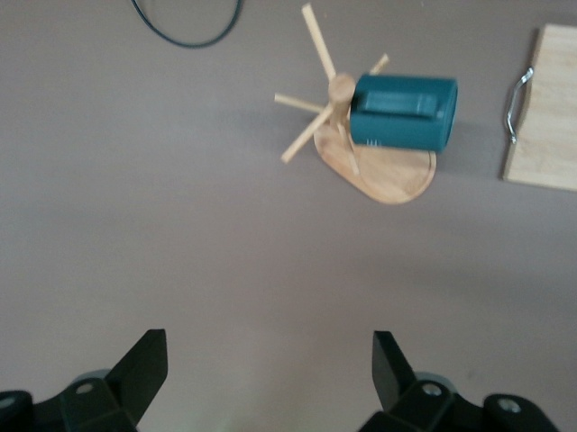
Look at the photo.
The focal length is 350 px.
1. right of the claw: the cup at x=402, y=112? Write 1 for yes and 0 for no.
1
2. After a 0.3 m push forward along its pointing axis, is the end effector still shy of the cup at x=402, y=112? Write 1 for yes and 0 for no.
0
